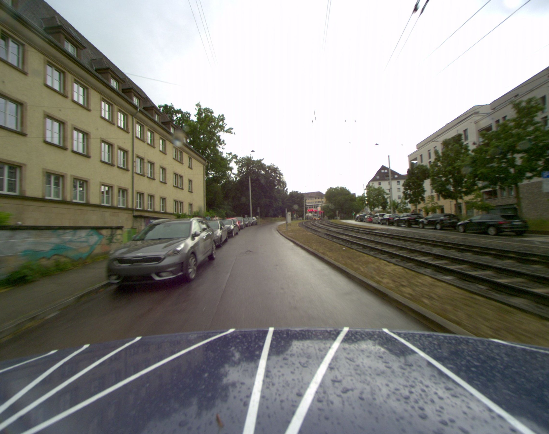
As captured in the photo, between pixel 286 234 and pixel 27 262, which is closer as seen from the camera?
pixel 27 262

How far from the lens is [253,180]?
183 feet

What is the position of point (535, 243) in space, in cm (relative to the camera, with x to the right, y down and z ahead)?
(1349, 136, 1163)

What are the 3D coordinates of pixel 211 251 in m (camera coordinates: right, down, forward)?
(-2.23, 1.22, 7.70)

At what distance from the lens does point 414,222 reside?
2483 cm

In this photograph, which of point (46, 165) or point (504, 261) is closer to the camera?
point (504, 261)

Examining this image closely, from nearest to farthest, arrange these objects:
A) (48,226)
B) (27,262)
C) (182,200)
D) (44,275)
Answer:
(27,262)
(44,275)
(48,226)
(182,200)

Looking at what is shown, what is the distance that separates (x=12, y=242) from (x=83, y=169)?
51.2 feet

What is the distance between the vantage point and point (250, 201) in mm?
56454

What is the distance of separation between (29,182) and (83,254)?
11.5 metres

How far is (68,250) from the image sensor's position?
6454mm

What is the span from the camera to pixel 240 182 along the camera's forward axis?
5991cm

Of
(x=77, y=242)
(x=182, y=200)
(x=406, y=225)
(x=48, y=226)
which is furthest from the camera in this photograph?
(x=182, y=200)

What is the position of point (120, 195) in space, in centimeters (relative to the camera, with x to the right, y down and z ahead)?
(-1471, -202, 2096)

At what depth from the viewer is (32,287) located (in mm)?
5115

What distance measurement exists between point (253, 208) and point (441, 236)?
4923 cm

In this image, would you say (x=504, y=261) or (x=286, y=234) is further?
(x=286, y=234)

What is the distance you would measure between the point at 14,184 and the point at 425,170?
3952 centimetres

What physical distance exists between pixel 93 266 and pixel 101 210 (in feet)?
46.8

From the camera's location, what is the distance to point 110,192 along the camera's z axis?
19747mm

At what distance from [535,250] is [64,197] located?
2631cm

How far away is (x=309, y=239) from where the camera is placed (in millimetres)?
13345

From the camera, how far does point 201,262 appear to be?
633cm
